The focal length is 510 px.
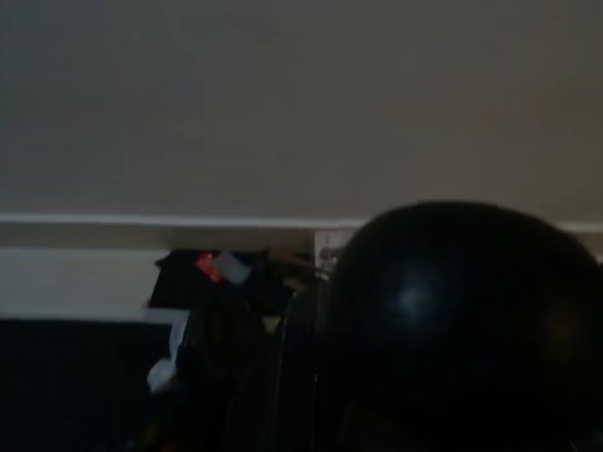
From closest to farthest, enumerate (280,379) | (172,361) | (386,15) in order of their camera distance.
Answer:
1. (280,379)
2. (386,15)
3. (172,361)

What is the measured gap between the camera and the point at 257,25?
60.6 centimetres

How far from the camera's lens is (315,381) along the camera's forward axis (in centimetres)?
7.3

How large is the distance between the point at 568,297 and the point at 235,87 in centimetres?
64.1

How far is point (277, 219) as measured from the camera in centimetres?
86.2

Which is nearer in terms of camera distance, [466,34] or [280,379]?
[280,379]

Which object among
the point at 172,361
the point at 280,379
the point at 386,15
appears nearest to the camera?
the point at 280,379

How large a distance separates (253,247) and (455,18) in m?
0.511

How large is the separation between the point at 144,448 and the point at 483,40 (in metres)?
0.634

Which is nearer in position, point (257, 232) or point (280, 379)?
point (280, 379)

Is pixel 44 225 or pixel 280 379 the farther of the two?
pixel 44 225

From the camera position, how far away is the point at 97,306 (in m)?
0.873

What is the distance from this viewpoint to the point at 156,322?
0.845 metres

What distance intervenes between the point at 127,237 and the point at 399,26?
0.592 meters

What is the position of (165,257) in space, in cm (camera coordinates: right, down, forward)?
(-24.0, 5.7, 92.5)

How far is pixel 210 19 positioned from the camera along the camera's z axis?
60.7 centimetres

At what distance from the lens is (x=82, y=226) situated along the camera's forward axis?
90.1 centimetres

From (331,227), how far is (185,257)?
0.880ft

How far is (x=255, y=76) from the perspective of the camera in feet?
2.160

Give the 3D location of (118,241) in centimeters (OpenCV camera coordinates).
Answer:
(-32.2, 2.8, 92.5)

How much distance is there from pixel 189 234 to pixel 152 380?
254mm

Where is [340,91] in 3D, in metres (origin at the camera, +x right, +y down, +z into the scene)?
(0.051, -0.177, 0.661)

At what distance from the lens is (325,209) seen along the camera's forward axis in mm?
837
